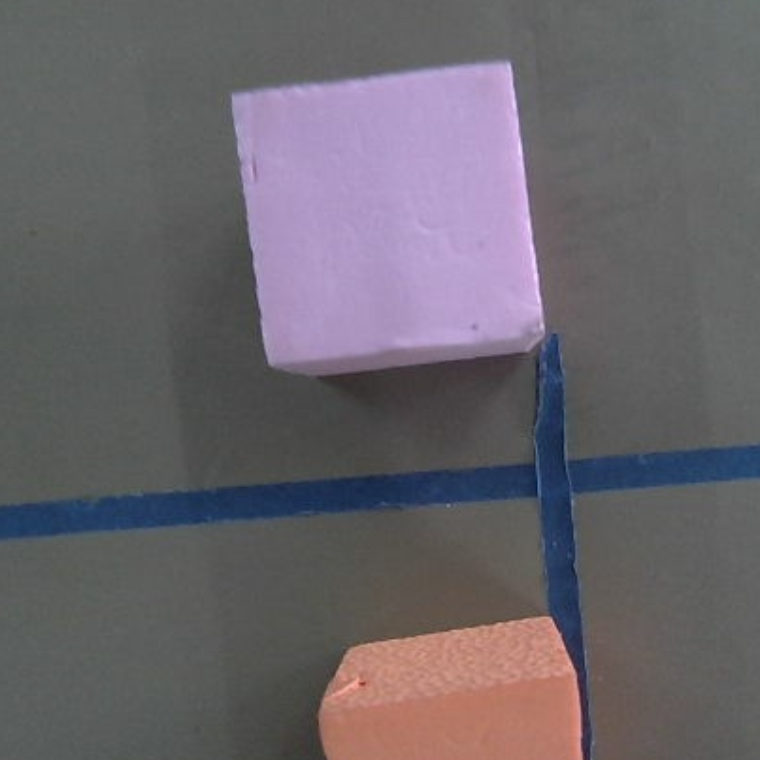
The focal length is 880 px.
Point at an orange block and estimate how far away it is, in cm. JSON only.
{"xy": [447, 728], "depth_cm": 18.9}
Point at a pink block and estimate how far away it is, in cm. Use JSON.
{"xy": [385, 181], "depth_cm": 19.5}
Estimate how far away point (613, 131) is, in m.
0.26
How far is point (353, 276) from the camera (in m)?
0.20
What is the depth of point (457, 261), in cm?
19.6
